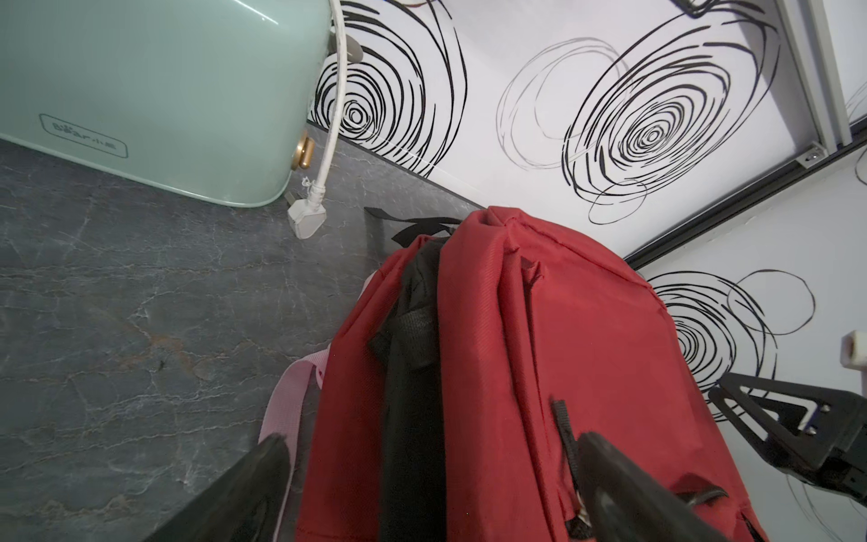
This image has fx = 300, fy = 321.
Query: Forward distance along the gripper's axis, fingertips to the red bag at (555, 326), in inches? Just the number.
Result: 4.4
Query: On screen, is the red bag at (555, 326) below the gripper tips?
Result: no
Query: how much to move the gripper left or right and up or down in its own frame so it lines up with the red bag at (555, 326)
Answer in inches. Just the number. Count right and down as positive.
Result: (3.5, 1.6)
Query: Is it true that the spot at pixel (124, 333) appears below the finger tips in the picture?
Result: no
